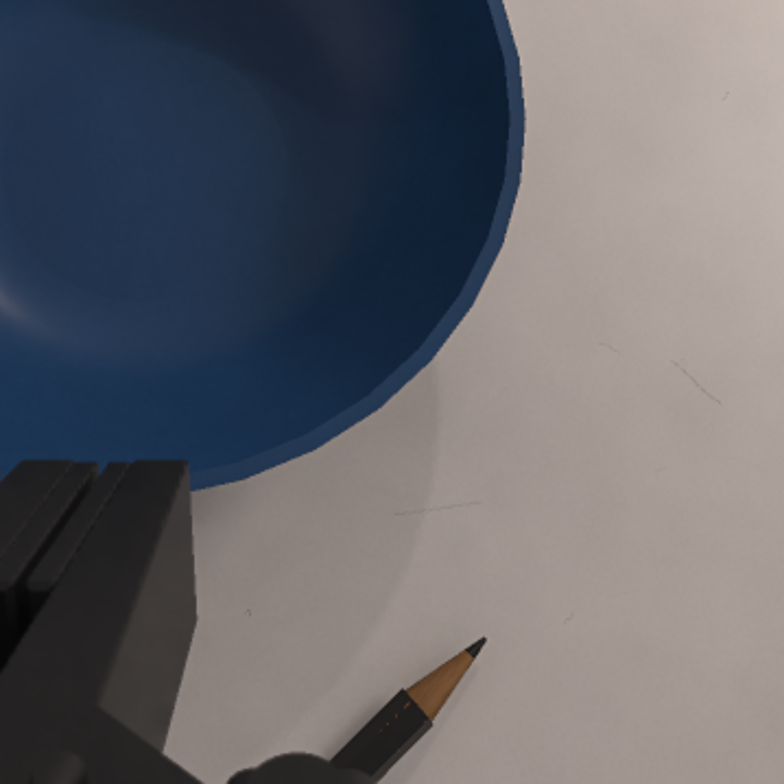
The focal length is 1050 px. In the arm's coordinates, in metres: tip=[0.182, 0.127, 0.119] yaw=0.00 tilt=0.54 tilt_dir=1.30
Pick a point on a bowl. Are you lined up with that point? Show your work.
Bowl: at (105, 121)
Where the gripper would land: (180, 561)
Error right in the picture ≈ -0.020 m
Error up in the picture ≈ 0.092 m
Picture right, in the arm's axes = (cos(yaw), sin(yaw)) = (cos(0.00), sin(0.00)) = (1.000, 0.000)
Picture up, in the arm's axes = (-sin(yaw), cos(yaw)) = (0.000, 1.000)
Move = error right × picture right + error up × picture up = -0.020 × (1.000, 0.000) + 0.092 × (0.000, 1.000) = (-0.020, 0.092) m
Target = tip + move = (0.182, 0.127) + (-0.020, 0.092) = (0.162, 0.219) m
Distance to move = √((-0.020)² + 0.092²) = 0.094 m
Lined up (within 0.02 m)? 0.094 ≥ 0.02, so no
